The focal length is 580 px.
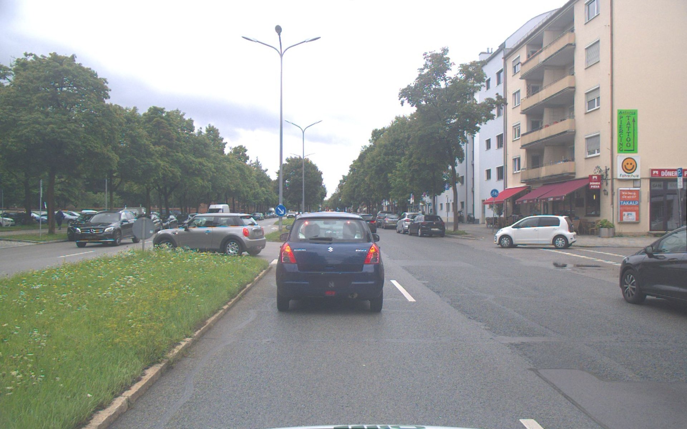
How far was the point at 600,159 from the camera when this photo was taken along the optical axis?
35.1 m

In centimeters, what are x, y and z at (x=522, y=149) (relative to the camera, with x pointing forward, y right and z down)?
(4863, 1458, -495)

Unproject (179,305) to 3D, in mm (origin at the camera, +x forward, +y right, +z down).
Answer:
(7310, -2142, 1138)

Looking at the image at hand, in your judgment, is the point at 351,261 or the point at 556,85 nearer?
the point at 351,261

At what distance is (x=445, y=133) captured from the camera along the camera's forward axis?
37.3m

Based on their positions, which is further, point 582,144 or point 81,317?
point 582,144

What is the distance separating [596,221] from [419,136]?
1190 cm

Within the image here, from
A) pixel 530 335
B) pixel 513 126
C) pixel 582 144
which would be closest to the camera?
pixel 530 335

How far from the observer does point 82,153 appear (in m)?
36.3

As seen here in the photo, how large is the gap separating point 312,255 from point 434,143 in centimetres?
2974

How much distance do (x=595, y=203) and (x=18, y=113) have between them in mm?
35514

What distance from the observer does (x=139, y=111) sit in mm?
46239

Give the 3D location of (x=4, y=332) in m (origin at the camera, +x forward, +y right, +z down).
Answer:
(5.84, -3.48, 1.17)

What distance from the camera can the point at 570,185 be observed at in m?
37.2

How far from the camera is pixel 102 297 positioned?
344 inches

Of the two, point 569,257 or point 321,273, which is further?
point 569,257

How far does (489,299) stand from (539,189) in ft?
112

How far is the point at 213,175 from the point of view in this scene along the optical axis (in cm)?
7529

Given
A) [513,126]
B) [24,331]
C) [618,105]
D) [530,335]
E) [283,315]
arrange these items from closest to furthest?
[24,331]
[530,335]
[283,315]
[618,105]
[513,126]

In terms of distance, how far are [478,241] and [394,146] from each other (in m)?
33.3

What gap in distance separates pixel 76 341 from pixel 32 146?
111ft

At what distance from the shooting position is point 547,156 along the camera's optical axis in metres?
43.1

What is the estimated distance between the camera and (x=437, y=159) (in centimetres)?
4146
